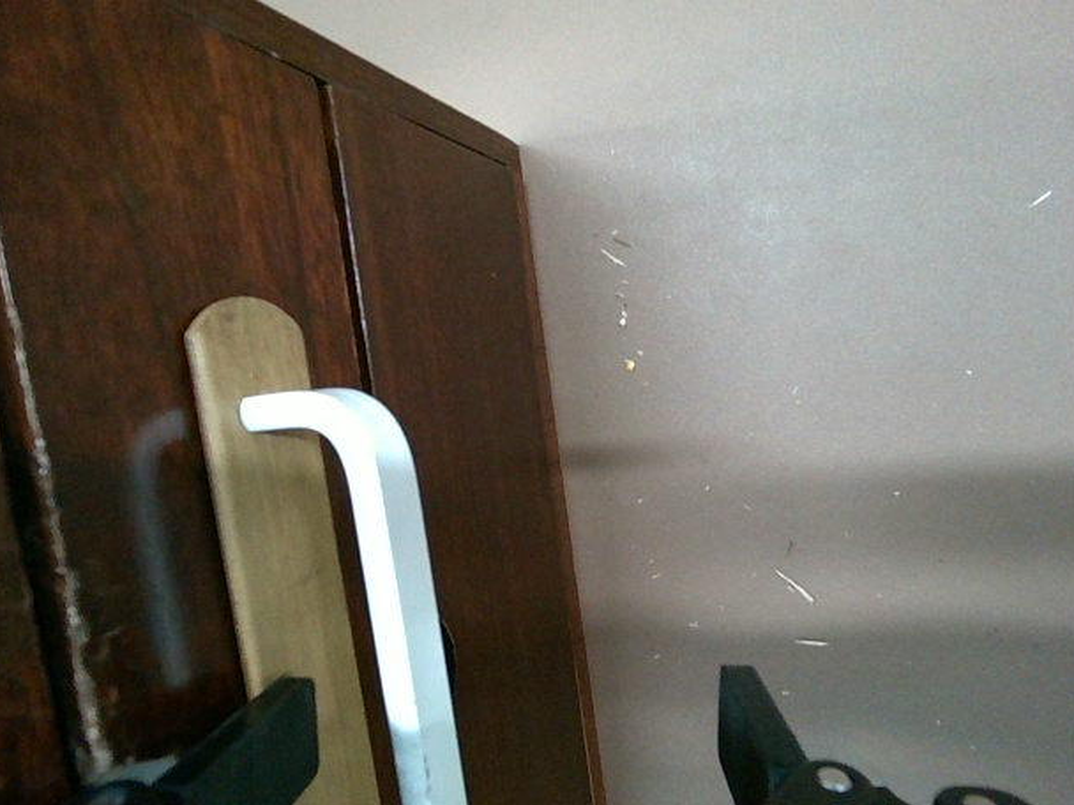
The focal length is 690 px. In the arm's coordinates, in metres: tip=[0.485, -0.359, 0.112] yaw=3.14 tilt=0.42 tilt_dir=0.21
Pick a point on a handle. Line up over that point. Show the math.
Handle: pixel (391, 585)
Going straight down, the gripper lands at: (520, 690)
Offset right in the image ≈ -0.008 m
Offset up in the image ≈ 0.039 m
Image right, in the arm's axes = (cos(yaw), sin(yaw)) = (cos(3.14), sin(3.14)) = (-1.000, 0.002)
Image up, in the arm's axes = (-sin(yaw), cos(yaw)) = (-0.002, -1.000)
Move = offset right × image right + offset up × image up = -0.008 × (-1.000, 0.002) + 0.039 × (-0.002, -1.000) = (0.008, -0.039) m
Target = tip + move = (0.485, -0.359) + (0.008, -0.039) = (0.493, -0.398) m
Length of the move = √(0.008² + (-0.039)²) = 0.040 m
Lined up before the move (within 0.02 m)? 0.040 ≥ 0.02, so no
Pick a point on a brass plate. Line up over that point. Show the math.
Brass plate: pixel (260, 532)
Going straight down, the gripper lands at: (520, 690)
Offset right in the image ≈ -0.040 m
Offset up in the image ≈ 0.046 m
Image right, in the arm's axes = (cos(yaw), sin(yaw)) = (cos(3.14), sin(3.14)) = (-1.000, 0.002)
Image up, in the arm's axes = (-sin(yaw), cos(yaw)) = (-0.002, -1.000)
Move = offset right × image right + offset up × image up = -0.040 × (-1.000, 0.002) + 0.046 × (-0.002, -1.000) = (0.040, -0.046) m
Target = tip + move = (0.485, -0.359) + (0.040, -0.046) = (0.525, -0.405) m
Length of the move = √(0.040² + (-0.046)²) = 0.061 m
Lined up before the move (within 0.02 m)? 0.061 ≥ 0.02, so no
